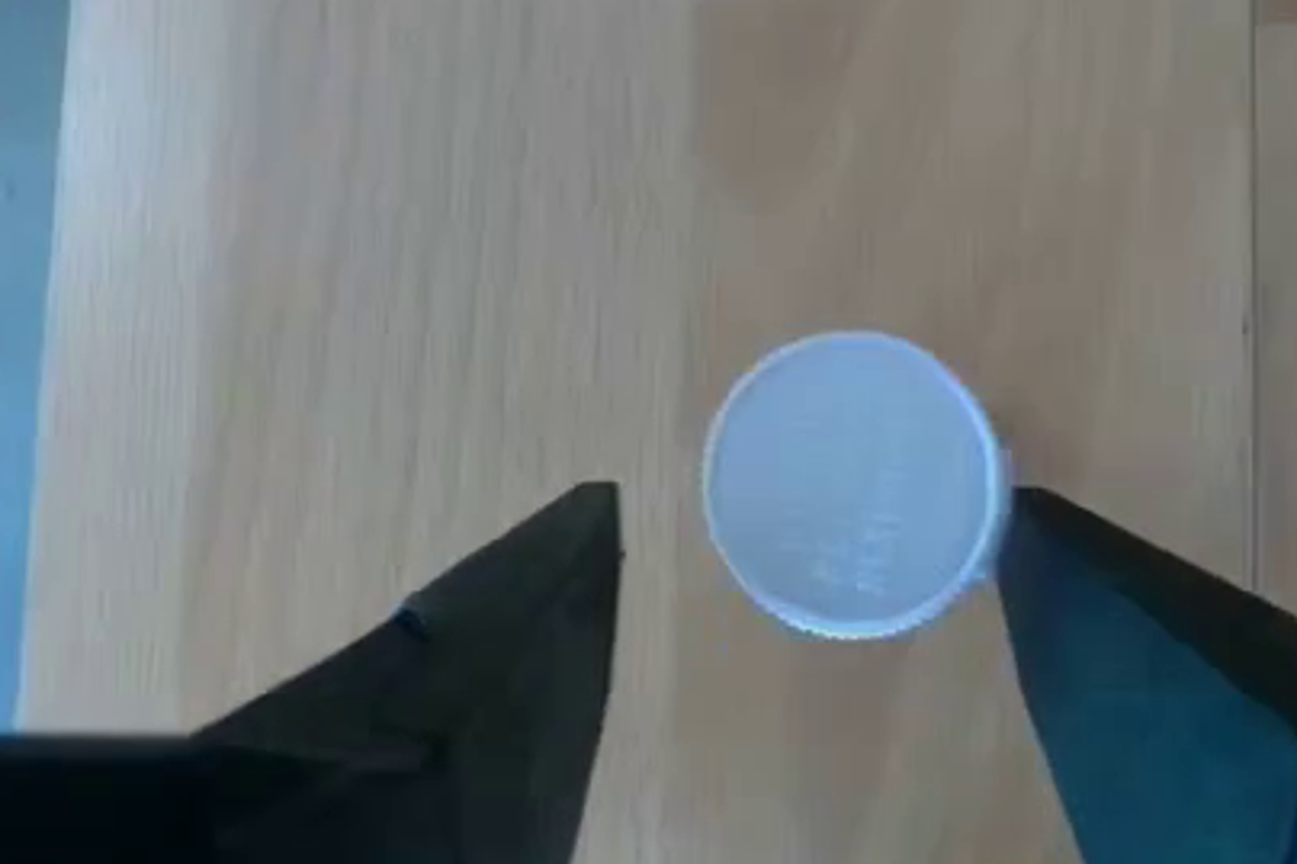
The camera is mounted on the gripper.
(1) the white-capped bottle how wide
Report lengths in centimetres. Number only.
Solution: 2.5
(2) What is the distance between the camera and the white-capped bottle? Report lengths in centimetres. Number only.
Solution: 8.9
